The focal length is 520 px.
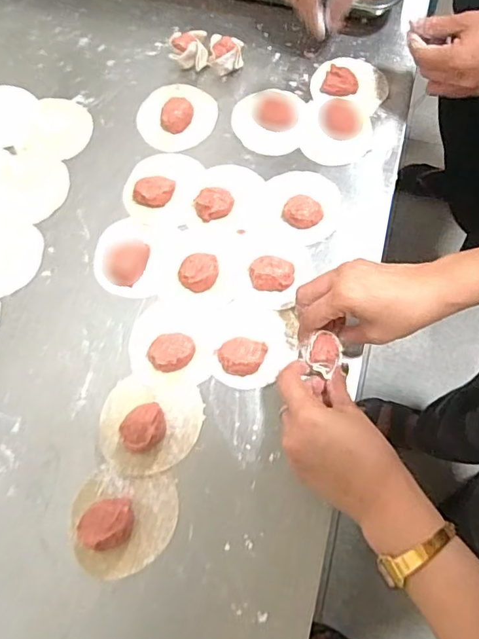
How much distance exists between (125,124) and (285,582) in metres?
0.452

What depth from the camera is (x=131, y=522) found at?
0.461 m

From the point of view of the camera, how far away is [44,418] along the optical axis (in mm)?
499

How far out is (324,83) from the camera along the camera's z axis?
527 millimetres

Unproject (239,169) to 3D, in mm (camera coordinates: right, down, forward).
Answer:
(2, -157, 527)

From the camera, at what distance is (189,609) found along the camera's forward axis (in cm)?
44.5

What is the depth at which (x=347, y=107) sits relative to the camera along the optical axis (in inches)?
20.62

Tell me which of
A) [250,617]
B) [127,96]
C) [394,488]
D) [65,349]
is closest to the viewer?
[394,488]

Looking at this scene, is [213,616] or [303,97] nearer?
[213,616]

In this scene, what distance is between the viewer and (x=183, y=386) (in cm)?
48.4

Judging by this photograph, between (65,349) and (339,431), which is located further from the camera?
(65,349)

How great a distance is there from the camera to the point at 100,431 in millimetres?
488

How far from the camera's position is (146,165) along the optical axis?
1.769 ft

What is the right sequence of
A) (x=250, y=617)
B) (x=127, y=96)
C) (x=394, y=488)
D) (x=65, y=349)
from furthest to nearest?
(x=127, y=96)
(x=65, y=349)
(x=250, y=617)
(x=394, y=488)

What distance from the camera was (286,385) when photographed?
0.420 meters

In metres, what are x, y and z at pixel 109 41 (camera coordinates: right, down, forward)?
(-0.148, -0.323, 0.586)

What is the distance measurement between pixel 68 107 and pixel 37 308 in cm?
22.1

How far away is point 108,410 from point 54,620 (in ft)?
0.479

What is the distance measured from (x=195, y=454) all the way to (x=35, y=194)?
0.299 m

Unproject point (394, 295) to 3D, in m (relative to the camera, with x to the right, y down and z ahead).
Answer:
(0.119, -0.020, 0.388)

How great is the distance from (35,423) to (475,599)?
1.192 ft

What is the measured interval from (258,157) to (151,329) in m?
0.200
